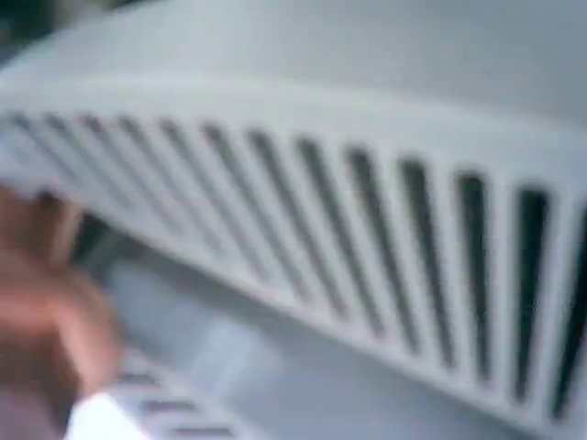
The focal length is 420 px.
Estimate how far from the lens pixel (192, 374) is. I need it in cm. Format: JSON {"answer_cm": 16.0}
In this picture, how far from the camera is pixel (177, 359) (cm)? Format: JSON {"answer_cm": 16.1}
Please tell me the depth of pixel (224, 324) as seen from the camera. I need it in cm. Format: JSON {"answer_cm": 16.9}
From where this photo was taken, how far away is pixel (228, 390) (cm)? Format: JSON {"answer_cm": 16.1}
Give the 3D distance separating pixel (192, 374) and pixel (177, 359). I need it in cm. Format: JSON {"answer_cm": 0.8}
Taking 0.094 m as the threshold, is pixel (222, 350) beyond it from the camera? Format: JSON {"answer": true}
